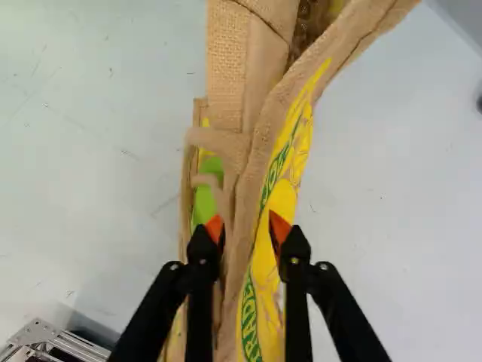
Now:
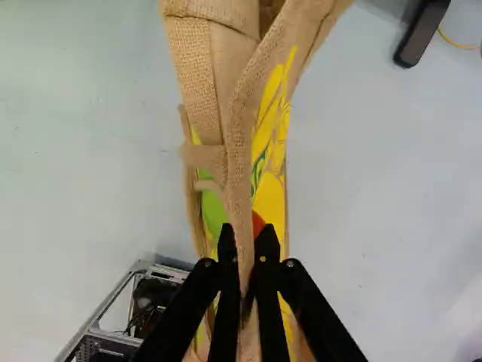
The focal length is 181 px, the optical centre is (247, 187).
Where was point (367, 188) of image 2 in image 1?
[415, 272]
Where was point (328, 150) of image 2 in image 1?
[375, 207]
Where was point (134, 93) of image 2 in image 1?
[101, 53]
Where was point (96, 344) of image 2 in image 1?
out of view
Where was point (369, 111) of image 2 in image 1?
[439, 165]
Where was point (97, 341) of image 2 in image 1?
out of view
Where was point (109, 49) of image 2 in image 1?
out of view
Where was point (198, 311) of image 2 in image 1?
on the gripper
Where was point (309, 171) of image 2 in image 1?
[342, 231]
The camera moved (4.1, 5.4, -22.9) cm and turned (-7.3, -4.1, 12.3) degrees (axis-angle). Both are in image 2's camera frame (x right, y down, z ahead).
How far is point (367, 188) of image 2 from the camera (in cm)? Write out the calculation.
Same point in image 1: (415, 272)
Lens distortion: small
With the camera's turn undone = (415, 272) rotated by (7.3, 4.1, -12.3) degrees = (446, 211)
Shift in x = 446 - 367 = 79 px
Pixels from centre = 446 - 247 = 199 px
Depth = (focal length · move right - pixels from centre · move ahead) / shift = (181 · 4.1 - 199 · (-22.9)) / 79 = (742.1 - (-4557.1)) / 79 = 5299.2 / 79 = 67.1 cm
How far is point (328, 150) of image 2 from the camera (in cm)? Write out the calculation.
Same point in image 1: (375, 207)
Lens distortion: small
With the camera's turn undone = (375, 207) rotated by (7.3, 4.1, -12.3) degrees = (395, 154)
Shift in x = 395 - 328 = 67 px
Pixels from centre = 395 - 247 = 148 px
Depth = (focal length · move right - pixels from centre · move ahead) / shift = (181 · 4.1 - 148 · (-22.9)) / 67 = (742.1 - (-3389.2)) / 67 = 4131.3 / 67 = 61.7 cm
